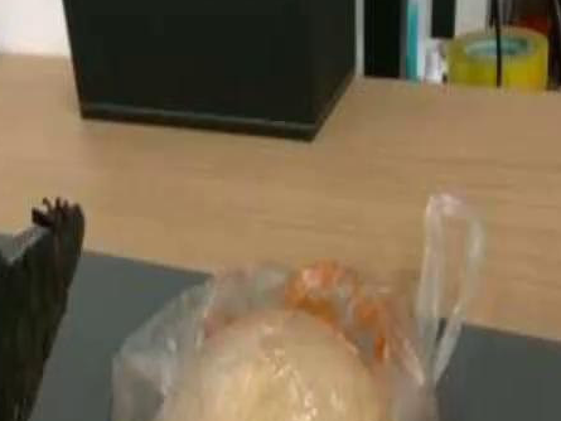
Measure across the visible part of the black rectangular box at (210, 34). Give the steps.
Actual size ≈ 22.3 cm
Edge pixels: (69, 36), (354, 32)
Size in the image = √((354 − 69)² + (36 − 32)²) = 285 px
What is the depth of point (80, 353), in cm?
27.5
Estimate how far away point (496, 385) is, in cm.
24.0
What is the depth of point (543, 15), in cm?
237.1
